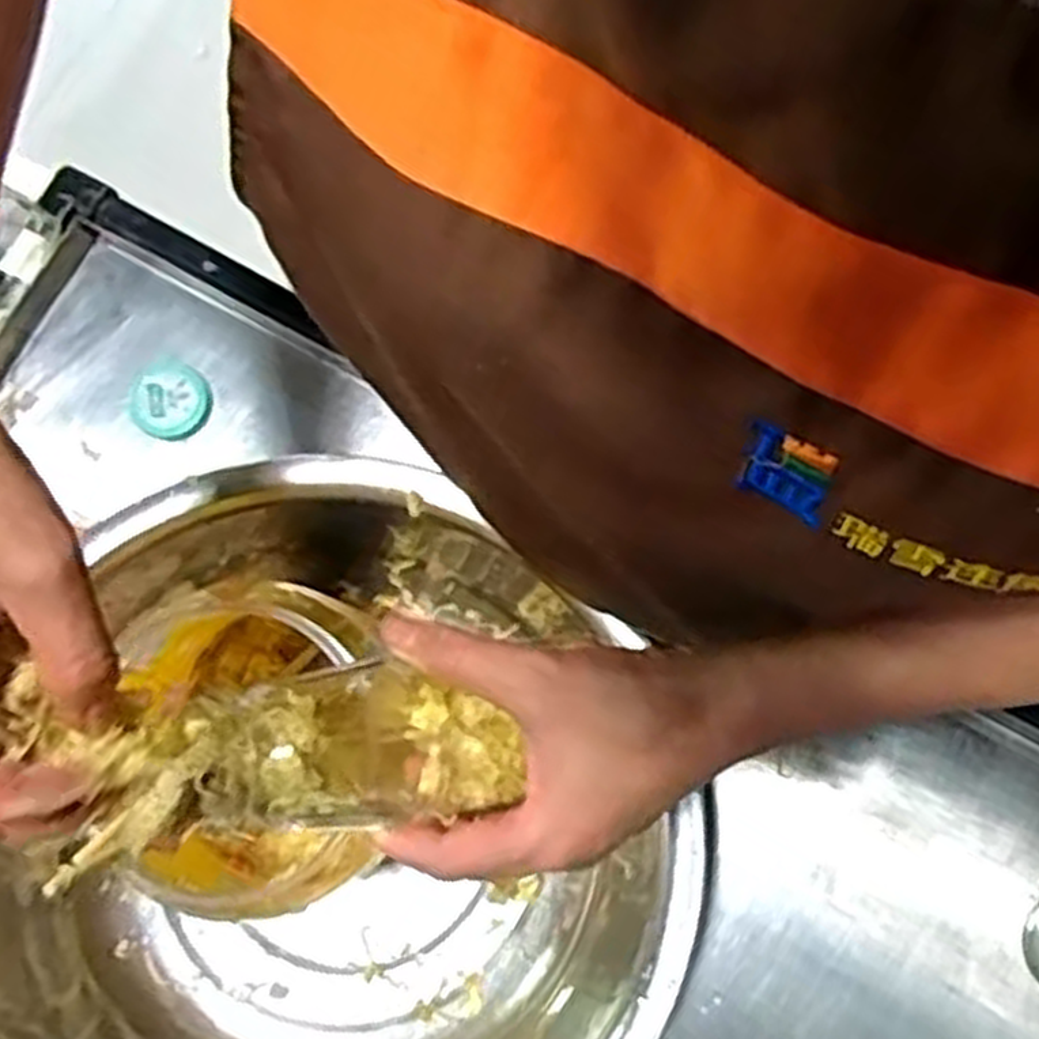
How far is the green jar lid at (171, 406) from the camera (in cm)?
69.1
